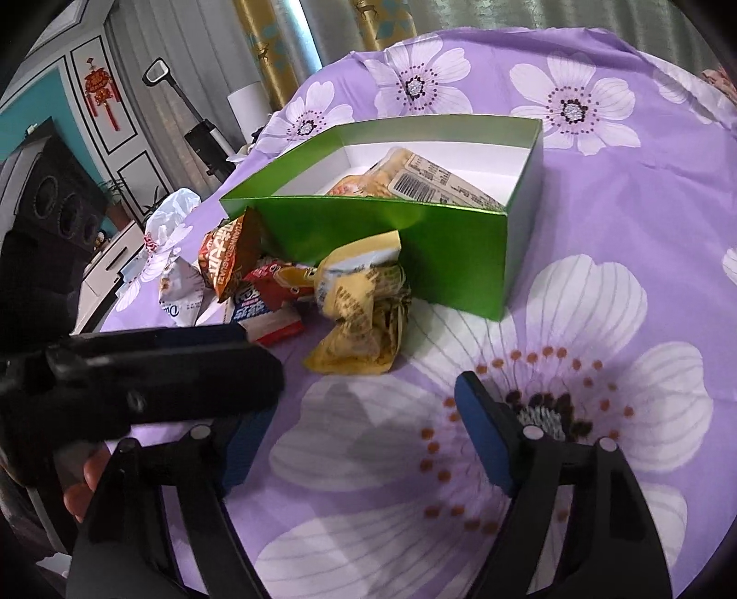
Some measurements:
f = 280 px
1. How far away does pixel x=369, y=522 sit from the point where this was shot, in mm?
about 95 mm
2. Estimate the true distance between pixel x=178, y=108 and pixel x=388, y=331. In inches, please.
about 83.1 in
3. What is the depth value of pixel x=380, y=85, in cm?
about 44.0 cm
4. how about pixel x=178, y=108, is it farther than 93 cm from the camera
yes
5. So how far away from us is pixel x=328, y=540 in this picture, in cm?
about 9.1 cm
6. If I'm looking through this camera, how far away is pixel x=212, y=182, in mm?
about 1685 mm
